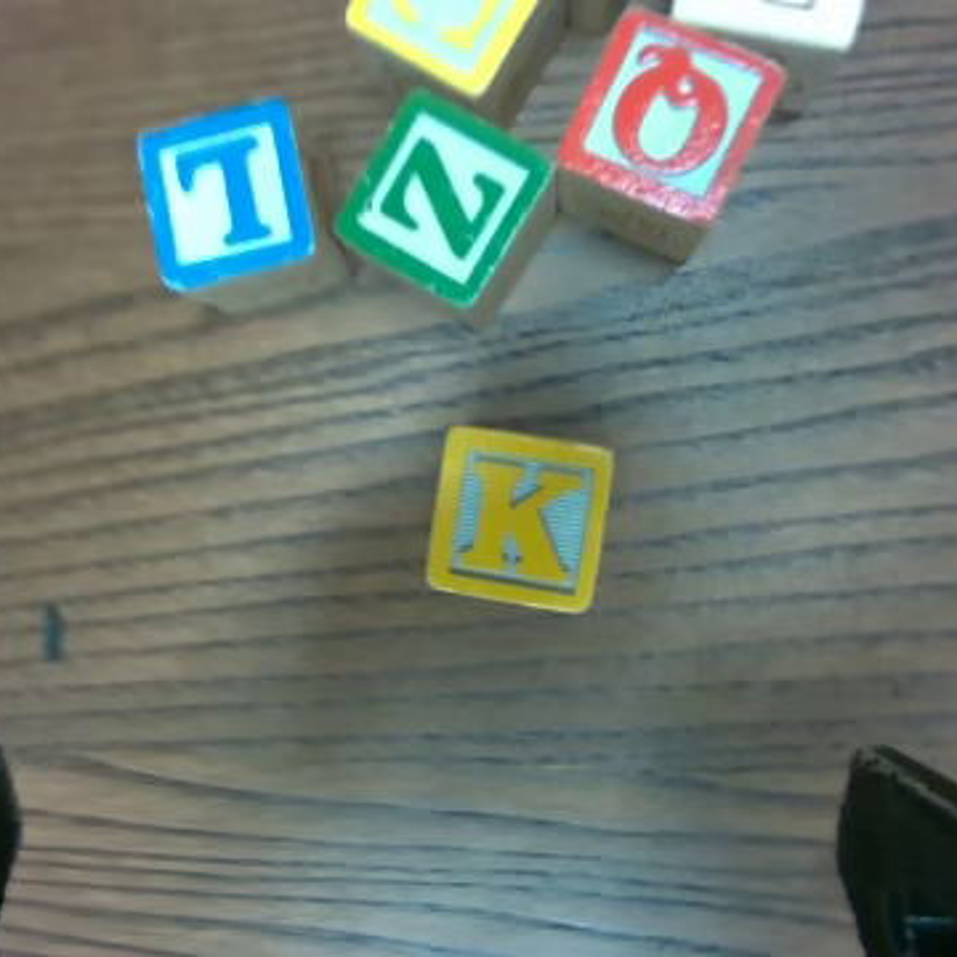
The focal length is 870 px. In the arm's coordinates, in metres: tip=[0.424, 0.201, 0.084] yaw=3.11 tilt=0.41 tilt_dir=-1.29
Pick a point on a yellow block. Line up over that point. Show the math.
Yellow block: at (522, 490)
Spot straight below the gripper: (481, 620)
Gap right in the image ≈ 0.010 m
Gap up in the image ≈ 0.029 m
Image right, in the arm's axes = (cos(yaw), sin(yaw)) = (cos(3.11), sin(3.11)) = (-1.000, 0.032)
Image up, in the arm's axes = (-sin(yaw), cos(yaw)) = (-0.032, -1.000)
Move = gap right · image right + gap up · image up = 0.010 · (-1.000, 0.032) + 0.029 · (-0.032, -1.000) = (-0.011, -0.029) m
Target = tip + move = (0.424, 0.201) + (-0.011, -0.029) = (0.413, 0.172) m
Length of the move = √((-0.011)² + (-0.029)²) = 0.031 m
Lined up before moving (within 0.02 m)? 0.031 ≥ 0.02, so no
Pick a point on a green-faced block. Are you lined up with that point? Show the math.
Green-faced block: at (445, 216)
Spot straight below the gripper: (481, 620)
Gap right in the image ≈ -0.004 m
Gap up in the image ≈ 0.078 m
Image right, in the arm's axes = (cos(yaw), sin(yaw)) = (cos(3.11), sin(3.11)) = (-1.000, 0.032)
Image up, in the arm's axes = (-sin(yaw), cos(yaw)) = (-0.032, -1.000)
Move = gap right · image right + gap up · image up = -0.004 · (-1.000, 0.032) + 0.078 · (-0.032, -1.000) = (0.002, -0.078) m
Target = tip + move = (0.424, 0.201) + (0.002, -0.078) = (0.426, 0.123) m
Length of the move = √(0.002² + (-0.078)²) = 0.078 m
Lined up (within 0.02 m)? 0.078 ≥ 0.02, so no
